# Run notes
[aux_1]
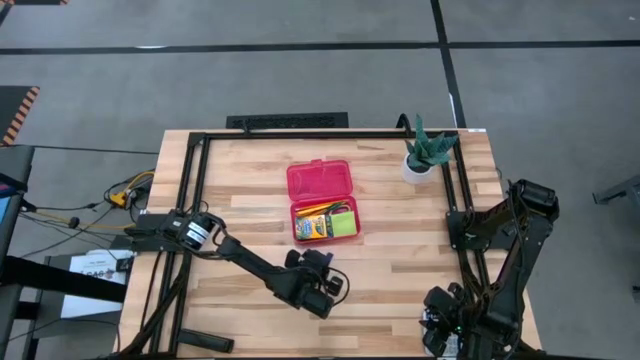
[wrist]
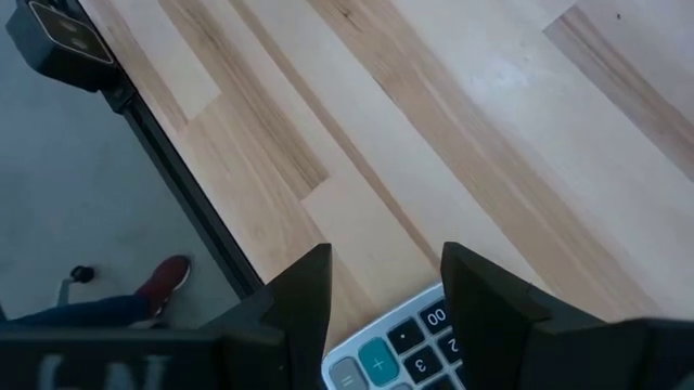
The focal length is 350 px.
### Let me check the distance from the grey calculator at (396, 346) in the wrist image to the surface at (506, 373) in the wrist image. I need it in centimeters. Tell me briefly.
Just about 13.9 centimeters.

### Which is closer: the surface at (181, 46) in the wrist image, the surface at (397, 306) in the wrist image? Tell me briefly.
Looks like the surface at (397, 306) in the wrist image.

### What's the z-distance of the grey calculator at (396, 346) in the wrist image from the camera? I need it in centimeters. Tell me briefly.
That's 19.8 centimeters.

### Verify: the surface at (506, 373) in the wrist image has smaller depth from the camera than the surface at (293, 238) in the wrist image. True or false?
True

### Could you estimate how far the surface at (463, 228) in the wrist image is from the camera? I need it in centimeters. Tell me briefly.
About 20.7 centimeters from the camera.

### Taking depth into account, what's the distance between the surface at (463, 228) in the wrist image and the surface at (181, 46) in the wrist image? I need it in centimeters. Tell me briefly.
Close to 24.2 centimeters.

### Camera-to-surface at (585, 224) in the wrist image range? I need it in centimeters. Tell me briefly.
Roughly 19.1 centimeters from the viewpoint.

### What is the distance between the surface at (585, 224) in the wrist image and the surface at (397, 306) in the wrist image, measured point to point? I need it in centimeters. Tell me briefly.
~11.5 centimeters

